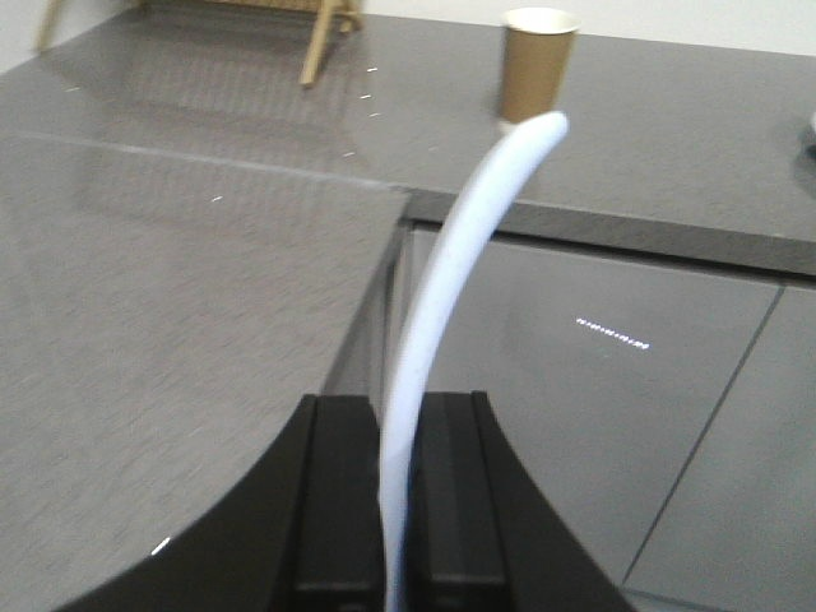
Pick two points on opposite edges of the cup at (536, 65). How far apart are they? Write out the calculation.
Physical span ≈ 7.0 cm
Endpoints: (504, 64), (565, 67)
Span in pixels = √((565 − 504)² + (67 − 64)²) = 61 px
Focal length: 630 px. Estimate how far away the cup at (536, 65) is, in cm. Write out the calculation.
Depth = focal length × physical span ÷ span in pixels = 630 × 7.0 ÷ 61 = 72.3 cm
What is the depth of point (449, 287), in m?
0.106
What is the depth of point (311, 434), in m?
0.105
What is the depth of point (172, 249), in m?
0.589
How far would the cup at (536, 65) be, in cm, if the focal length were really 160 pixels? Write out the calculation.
Depth = focal length × physical span ÷ span in pixels = 160 × 7.0 ÷ 61 = 18.4 cm
